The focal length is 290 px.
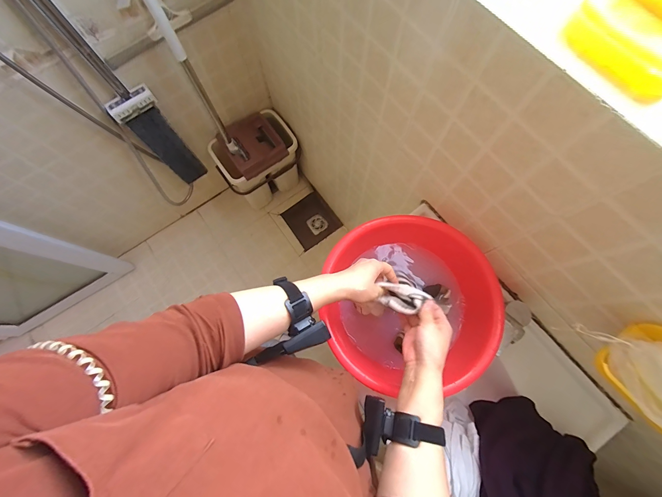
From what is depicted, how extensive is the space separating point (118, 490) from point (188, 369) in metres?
0.160

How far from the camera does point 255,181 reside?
1.200 meters

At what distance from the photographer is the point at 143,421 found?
0.677ft

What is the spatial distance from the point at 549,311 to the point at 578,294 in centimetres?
10.5

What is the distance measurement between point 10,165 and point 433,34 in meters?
1.176

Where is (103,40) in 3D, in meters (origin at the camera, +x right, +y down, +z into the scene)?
(-0.566, -0.515, 0.710)

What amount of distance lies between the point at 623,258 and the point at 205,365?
560mm

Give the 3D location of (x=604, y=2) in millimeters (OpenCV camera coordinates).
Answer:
(291, -262, 306)

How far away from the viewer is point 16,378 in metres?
0.192

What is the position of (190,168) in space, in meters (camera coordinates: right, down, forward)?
(-0.570, -0.325, 1.157)

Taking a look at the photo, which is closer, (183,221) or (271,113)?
(271,113)

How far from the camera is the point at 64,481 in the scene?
0.156 meters

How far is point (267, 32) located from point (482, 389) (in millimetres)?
1098

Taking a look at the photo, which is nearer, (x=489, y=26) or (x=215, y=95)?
(x=489, y=26)

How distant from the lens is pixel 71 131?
851mm

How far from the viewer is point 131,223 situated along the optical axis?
125.0 centimetres

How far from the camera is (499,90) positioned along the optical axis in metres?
0.379

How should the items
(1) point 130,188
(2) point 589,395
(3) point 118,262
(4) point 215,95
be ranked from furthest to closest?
1. (3) point 118,262
2. (1) point 130,188
3. (4) point 215,95
4. (2) point 589,395

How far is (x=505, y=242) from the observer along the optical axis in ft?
1.802

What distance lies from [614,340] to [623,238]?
151 millimetres

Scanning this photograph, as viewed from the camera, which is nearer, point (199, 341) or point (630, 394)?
point (199, 341)

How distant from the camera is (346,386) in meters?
0.444

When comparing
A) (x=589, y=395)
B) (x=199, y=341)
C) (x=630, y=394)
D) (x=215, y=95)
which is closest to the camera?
(x=199, y=341)
